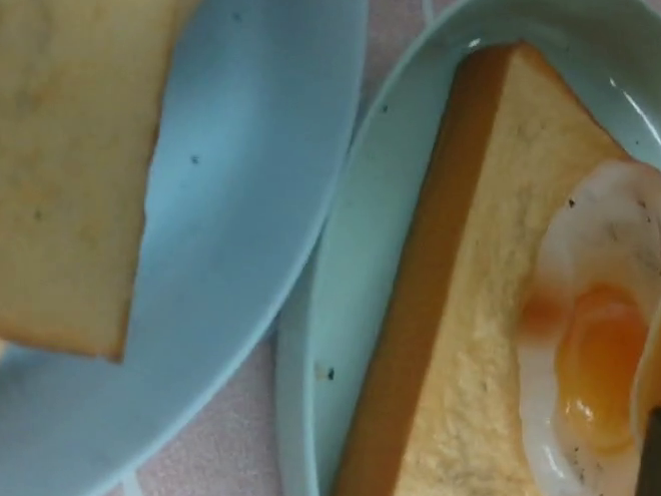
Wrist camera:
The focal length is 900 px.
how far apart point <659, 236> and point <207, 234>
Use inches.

Best guess: 5 inches.

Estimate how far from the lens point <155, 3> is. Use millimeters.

About 113 millimeters.

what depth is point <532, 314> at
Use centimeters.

19 centimeters from the camera.

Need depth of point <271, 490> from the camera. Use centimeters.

It's about 17 centimeters away.

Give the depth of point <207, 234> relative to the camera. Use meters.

Depth: 0.15 meters.

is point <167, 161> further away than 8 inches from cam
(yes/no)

no

